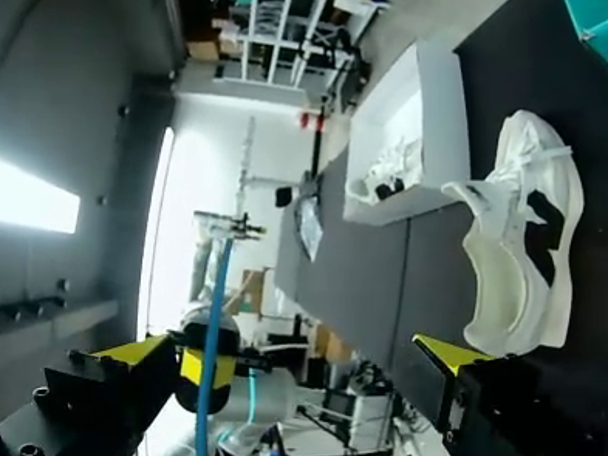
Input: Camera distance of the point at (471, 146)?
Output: 0.49 m
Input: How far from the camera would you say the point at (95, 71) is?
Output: 3.14 m
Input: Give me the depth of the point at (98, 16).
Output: 2.72 m
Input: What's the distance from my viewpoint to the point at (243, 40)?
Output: 3.84 m
